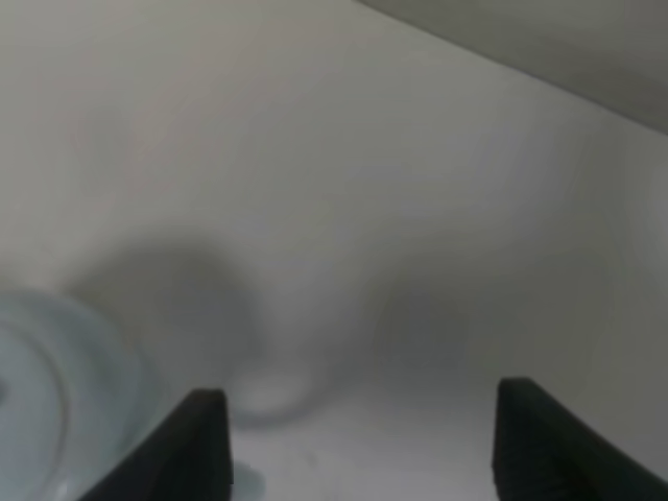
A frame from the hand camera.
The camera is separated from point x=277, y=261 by 23 cm.
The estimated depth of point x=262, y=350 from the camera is 22 cm.
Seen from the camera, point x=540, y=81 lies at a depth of 24 cm.
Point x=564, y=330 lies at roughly 23 cm from the camera.
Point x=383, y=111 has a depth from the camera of 24 cm.
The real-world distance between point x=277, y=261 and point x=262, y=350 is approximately 3 cm.
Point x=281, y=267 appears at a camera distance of 23 cm.
